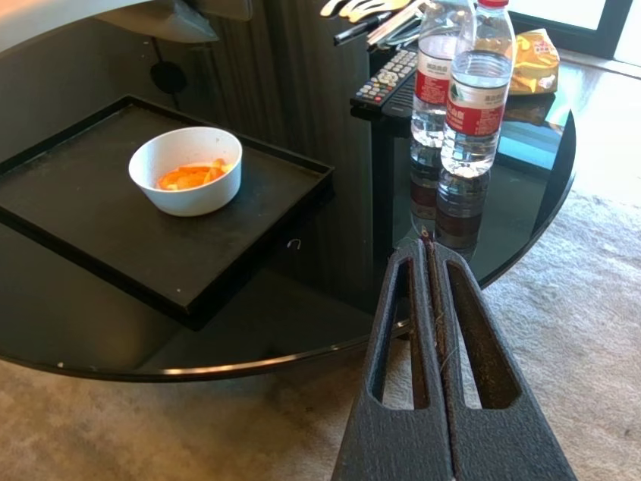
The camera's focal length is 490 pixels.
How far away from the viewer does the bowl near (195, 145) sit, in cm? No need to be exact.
58 centimetres.
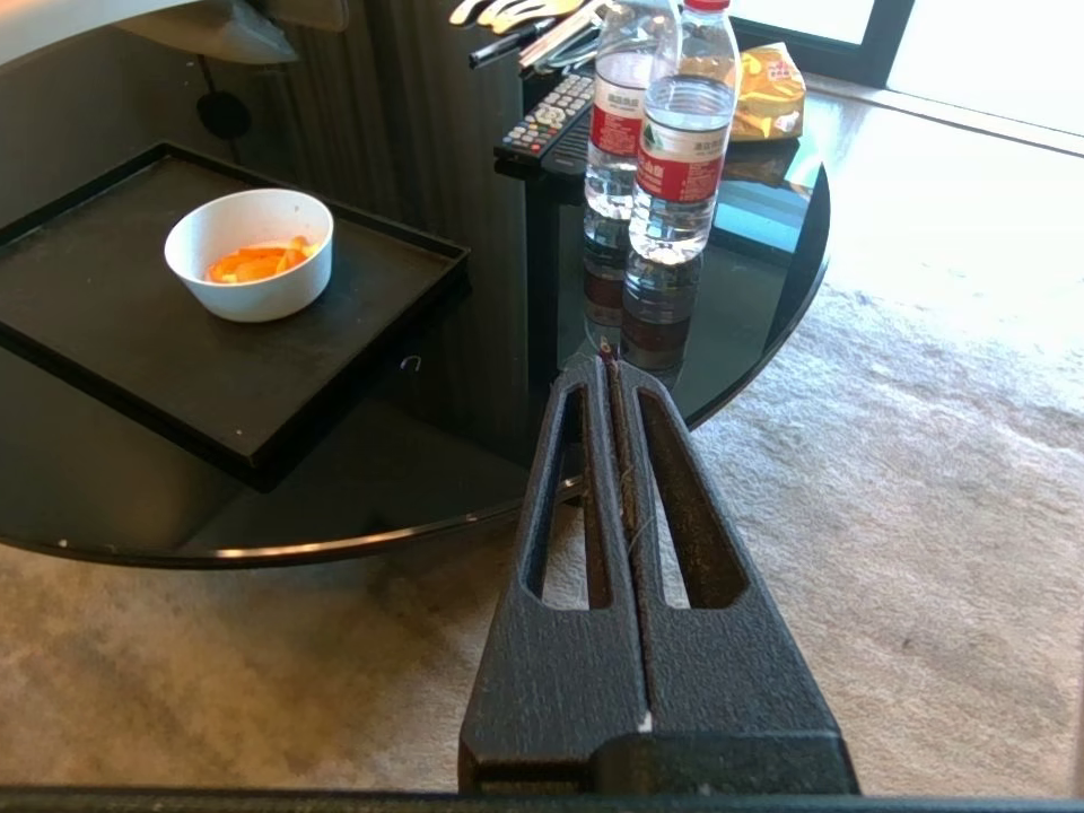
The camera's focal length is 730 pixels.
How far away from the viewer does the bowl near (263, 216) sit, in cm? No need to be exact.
58 centimetres.
